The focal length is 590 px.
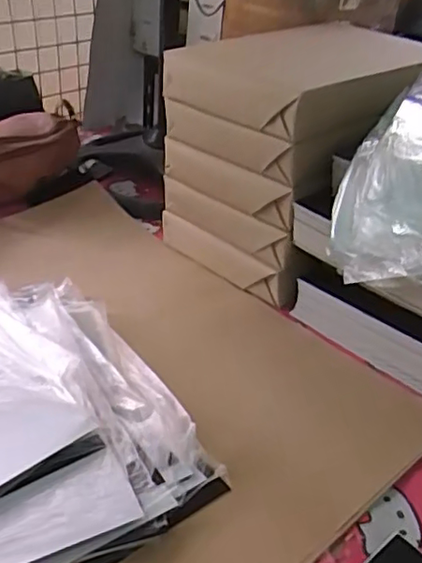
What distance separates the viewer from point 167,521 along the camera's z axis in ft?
1.837

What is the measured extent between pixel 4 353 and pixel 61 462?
0.587ft

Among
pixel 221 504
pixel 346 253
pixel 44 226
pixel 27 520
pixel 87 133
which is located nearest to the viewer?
pixel 27 520

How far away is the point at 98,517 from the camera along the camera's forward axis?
1.713 ft

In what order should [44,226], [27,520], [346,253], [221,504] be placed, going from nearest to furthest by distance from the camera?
[27,520], [221,504], [346,253], [44,226]

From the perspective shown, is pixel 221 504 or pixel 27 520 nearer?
pixel 27 520

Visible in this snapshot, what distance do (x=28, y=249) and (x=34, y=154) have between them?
205 millimetres

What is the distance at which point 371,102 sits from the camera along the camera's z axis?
831 mm

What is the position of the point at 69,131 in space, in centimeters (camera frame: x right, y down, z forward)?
(-26.5, -28.0, 111.7)

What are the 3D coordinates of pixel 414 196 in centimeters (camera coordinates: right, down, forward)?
(22.5, -9.4, 67.0)

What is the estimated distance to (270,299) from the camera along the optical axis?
892 millimetres

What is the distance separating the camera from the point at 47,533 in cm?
51.2

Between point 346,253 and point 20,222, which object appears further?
point 20,222

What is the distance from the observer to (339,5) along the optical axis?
1.178 meters

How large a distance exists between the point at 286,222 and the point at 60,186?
20.81 inches

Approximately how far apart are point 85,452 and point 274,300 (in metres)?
0.393

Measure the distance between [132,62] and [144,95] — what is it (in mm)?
82

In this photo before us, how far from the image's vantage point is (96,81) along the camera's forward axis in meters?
1.434

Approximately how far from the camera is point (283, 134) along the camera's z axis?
75.2 cm

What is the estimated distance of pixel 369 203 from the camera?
67.2cm

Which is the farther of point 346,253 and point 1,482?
point 346,253

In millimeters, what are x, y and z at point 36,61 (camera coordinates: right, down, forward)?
(-384, -485, 1320)

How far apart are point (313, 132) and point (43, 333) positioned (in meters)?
0.423
